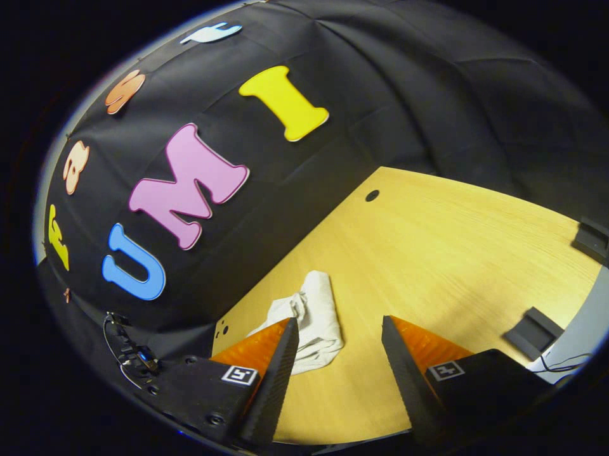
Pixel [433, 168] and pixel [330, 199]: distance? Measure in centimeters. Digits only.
47.7

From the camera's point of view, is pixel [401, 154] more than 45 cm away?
Yes.

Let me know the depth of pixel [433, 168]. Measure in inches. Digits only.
27.6

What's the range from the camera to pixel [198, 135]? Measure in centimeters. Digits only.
47.5

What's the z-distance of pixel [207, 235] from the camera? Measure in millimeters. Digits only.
614

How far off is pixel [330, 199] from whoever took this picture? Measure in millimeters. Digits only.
754

